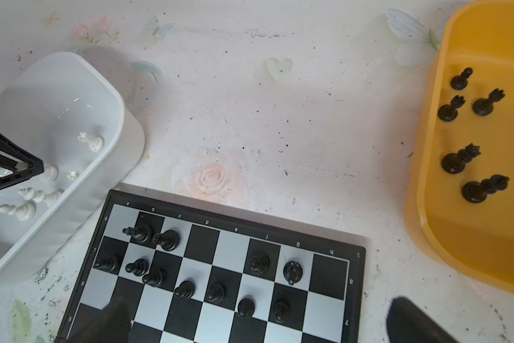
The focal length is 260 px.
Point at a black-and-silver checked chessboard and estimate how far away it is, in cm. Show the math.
Location: (193, 342)
Edges: (78, 278), (356, 342)
Apparent size = √((356 − 78)² + (342 − 278)²) = 285 px
Actual size ≈ 28.0 cm
Distance from the camera = focal length × actual size / apparent size = 260 × 28.0 / 285 = 25.5 cm
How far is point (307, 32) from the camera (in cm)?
35.3
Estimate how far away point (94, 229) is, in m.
0.29
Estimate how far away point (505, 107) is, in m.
0.28
